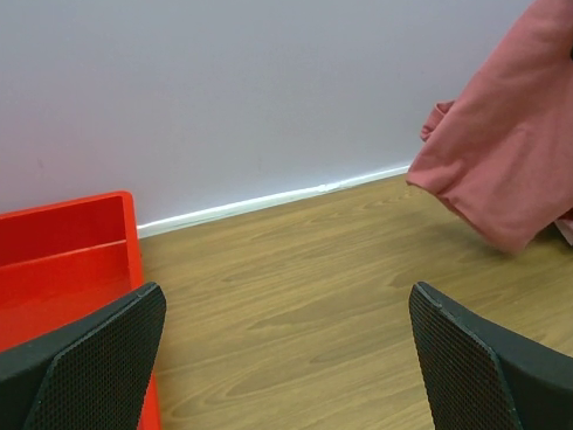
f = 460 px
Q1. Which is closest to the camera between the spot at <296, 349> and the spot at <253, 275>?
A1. the spot at <296, 349>

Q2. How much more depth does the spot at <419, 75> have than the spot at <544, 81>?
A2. approx. 10.5 inches

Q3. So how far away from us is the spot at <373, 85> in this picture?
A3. approx. 28.9 inches

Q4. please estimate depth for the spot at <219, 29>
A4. approx. 24.2 inches

